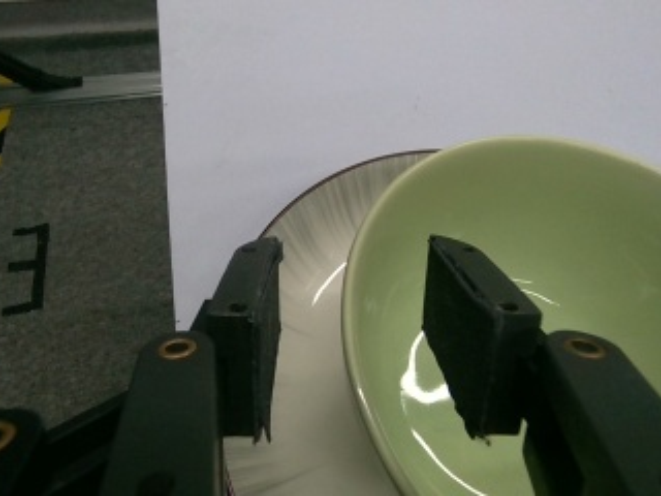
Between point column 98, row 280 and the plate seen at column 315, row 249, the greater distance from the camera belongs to point column 98, row 280.
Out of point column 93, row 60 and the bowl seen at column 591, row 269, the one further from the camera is point column 93, row 60.
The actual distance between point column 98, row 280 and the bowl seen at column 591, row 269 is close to 935 millimeters.
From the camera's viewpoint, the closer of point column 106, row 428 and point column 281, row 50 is point column 106, row 428.
